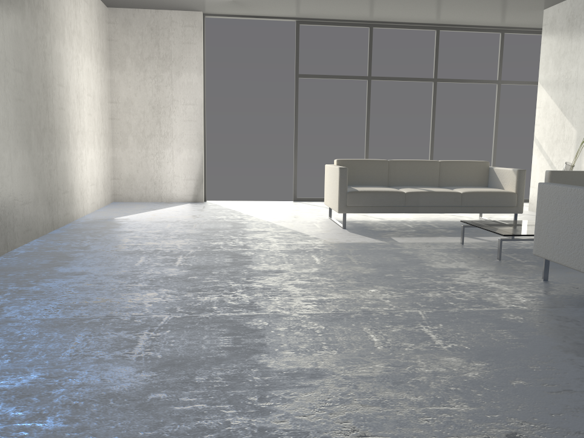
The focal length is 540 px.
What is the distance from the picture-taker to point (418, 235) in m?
4.82

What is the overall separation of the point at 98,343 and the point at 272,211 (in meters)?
4.37

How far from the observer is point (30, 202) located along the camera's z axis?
168 inches

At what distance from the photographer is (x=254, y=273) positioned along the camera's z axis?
332cm

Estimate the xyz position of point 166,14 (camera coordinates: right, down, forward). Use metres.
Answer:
(-1.62, -2.65, 6.95)

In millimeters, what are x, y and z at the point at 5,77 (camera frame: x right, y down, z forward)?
(-2023, -998, 3799)

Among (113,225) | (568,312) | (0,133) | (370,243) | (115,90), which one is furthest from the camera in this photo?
(115,90)

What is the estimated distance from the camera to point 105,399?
5.44 feet

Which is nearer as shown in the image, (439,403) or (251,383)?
(439,403)

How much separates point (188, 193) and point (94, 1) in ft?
8.43

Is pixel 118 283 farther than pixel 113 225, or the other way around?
pixel 113 225

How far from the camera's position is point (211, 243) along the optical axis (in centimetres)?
431

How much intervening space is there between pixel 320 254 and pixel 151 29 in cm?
455

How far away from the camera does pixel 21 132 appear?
408cm

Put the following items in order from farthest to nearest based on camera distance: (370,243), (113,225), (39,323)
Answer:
(113,225) > (370,243) > (39,323)

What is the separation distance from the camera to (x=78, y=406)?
63.5 inches

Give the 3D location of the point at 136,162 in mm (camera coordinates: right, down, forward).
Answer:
(-2081, -750, 7167)

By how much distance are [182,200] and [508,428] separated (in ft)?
20.4

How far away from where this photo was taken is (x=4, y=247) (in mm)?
3774

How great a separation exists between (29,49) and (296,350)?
3.52 meters

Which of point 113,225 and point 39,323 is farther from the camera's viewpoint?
point 113,225

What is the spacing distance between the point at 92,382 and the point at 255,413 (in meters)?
0.59

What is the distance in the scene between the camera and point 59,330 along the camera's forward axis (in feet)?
7.41
